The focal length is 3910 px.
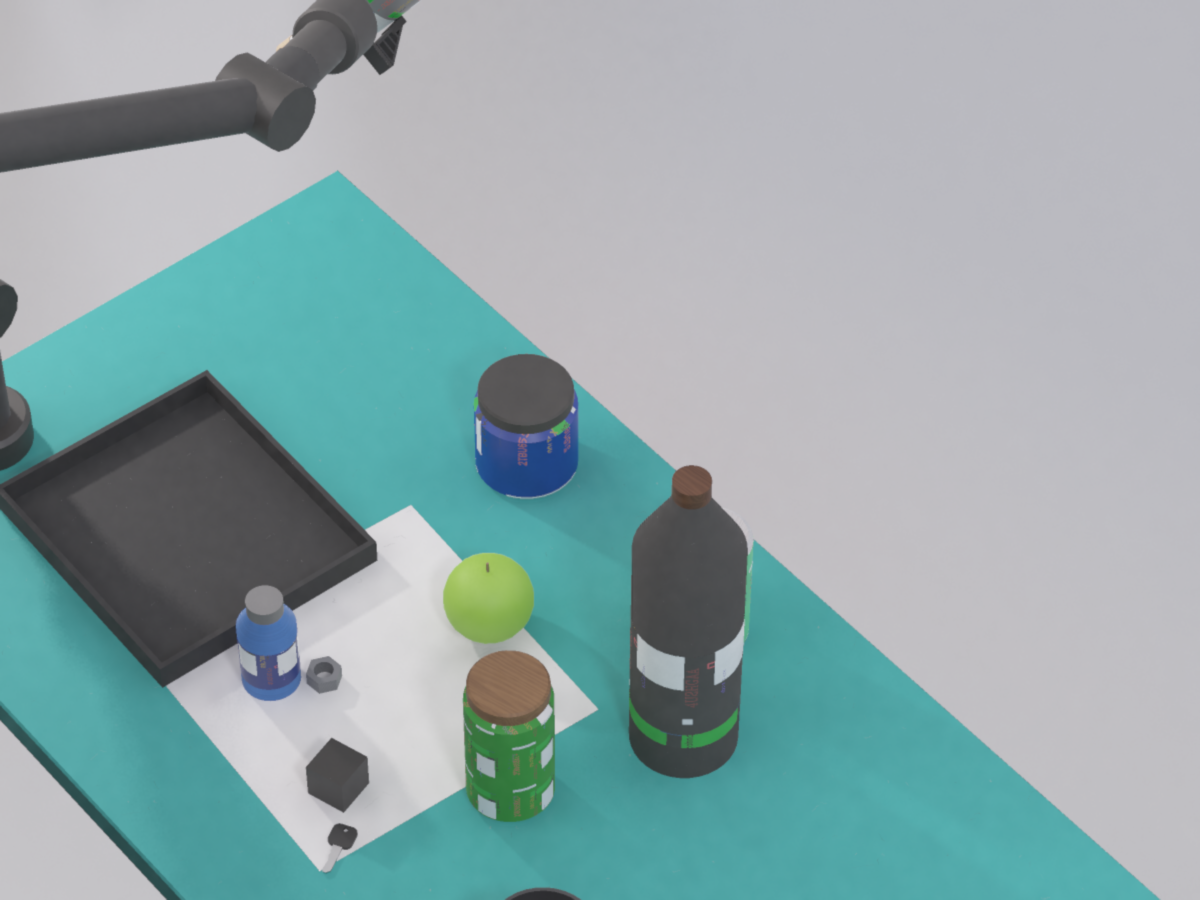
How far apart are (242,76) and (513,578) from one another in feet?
1.567

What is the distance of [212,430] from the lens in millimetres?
3338

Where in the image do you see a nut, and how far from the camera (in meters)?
(324, 667), 3.165 meters

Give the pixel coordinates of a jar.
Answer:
(526, 426)

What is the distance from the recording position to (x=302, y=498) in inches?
129.45

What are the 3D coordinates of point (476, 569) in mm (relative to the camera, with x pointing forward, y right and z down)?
(3154, -100, 96)

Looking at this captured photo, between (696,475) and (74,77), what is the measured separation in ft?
7.340

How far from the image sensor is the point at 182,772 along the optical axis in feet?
10.182

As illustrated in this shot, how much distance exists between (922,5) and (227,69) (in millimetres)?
1966

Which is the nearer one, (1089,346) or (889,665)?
(889,665)

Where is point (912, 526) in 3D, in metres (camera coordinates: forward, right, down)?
(4.470, 0.357, 0.087)

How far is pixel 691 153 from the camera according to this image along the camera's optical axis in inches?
191.68

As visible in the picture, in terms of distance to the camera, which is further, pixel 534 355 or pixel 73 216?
pixel 73 216

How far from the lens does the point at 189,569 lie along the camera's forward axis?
10.619 ft

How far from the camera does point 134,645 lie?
124.58 inches

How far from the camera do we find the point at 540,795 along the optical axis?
305.5 cm

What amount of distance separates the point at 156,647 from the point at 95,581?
0.291ft

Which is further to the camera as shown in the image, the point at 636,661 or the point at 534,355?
the point at 534,355

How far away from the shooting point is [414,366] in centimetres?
339.2
